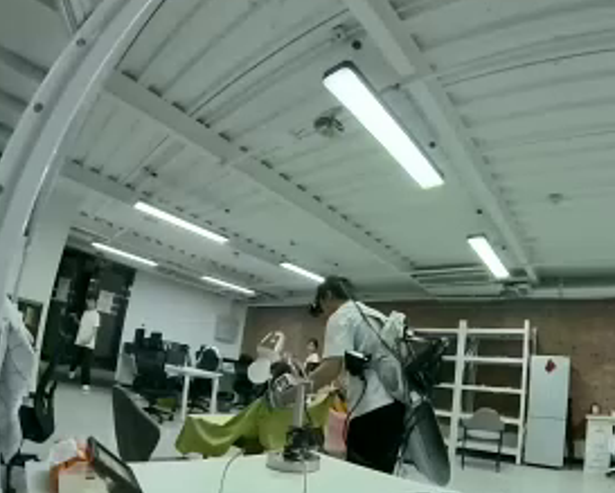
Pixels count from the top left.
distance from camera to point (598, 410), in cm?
305
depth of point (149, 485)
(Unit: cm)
60
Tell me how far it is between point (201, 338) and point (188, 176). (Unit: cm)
287
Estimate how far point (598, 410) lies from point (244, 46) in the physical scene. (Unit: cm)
556
